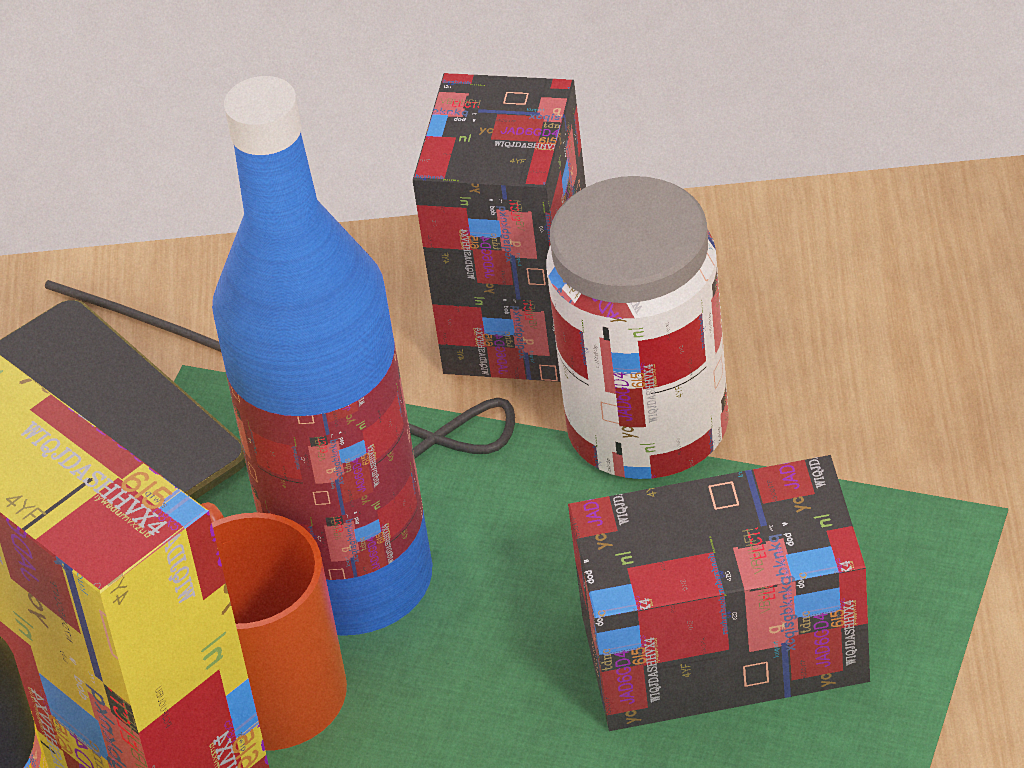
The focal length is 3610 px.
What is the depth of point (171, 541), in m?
1.457
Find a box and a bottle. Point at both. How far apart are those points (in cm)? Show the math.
Box: pixel (496, 218), depth ≈ 171.0 cm
Bottle: pixel (317, 372), depth ≈ 155.9 cm
Difference in the image plane ≈ 10.6 cm
Depth difference = 171.0 - 155.9 = 15.1 cm
Distance = √(difference in the image plane² + depth difference²) = √(10.6² + 15.1²) = 18.4 cm
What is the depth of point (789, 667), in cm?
161.9
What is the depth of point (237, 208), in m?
2.898
